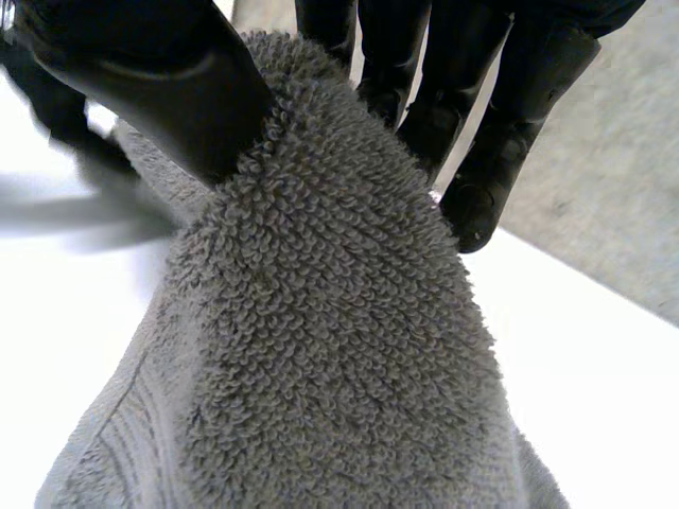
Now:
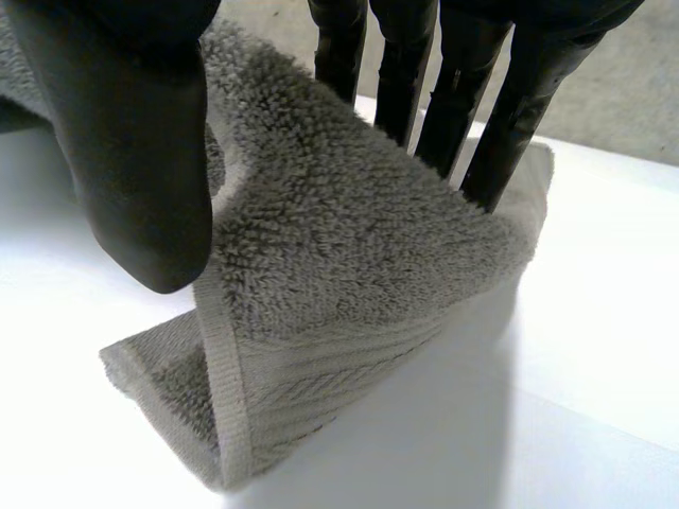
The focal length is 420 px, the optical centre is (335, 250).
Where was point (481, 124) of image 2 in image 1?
[506, 235]
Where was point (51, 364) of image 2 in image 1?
[109, 371]
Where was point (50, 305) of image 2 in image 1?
[117, 322]
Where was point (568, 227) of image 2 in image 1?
[539, 362]
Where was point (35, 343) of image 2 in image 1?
[102, 350]
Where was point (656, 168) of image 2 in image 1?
[649, 321]
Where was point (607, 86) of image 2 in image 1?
[624, 236]
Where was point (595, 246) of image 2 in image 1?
[556, 387]
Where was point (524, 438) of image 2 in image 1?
out of view
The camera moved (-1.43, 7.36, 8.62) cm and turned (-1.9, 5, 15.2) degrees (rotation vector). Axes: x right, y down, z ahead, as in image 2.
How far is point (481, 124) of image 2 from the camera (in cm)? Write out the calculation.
In image 1: (506, 235)
Lens distortion: small
Without the rotation = (506, 235) rotated by (1.9, -5, -15.2) degrees = (454, 183)
Disparity in y = 183 - 124 = 59 px
Pixels from centre = 183 - 250 = -67 px
Depth = (focal length · move down - pixels from centre · move ahead) / disparity = (420 · 7.36 - (-67) · 8.62) / 59 = (3091.2 - (-577.54)) / 59 = 3668.74 / 59 = 62.2 cm
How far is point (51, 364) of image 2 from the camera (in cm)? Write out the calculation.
In image 1: (109, 371)
Lens distortion: small
Without the rotation = (109, 371) rotated by (1.9, -5, -15.2) degrees = (103, 423)
Disparity in y = 423 - 364 = 59 px
Pixels from centre = 423 - 250 = 173 px
Depth = (focal length · move down - pixels from centre · move ahead) / disparity = (420 · 7.36 - 173 · 8.62) / 59 = (3091.2 - 1491.26) / 59 = 1599.94 / 59 = 27.1 cm
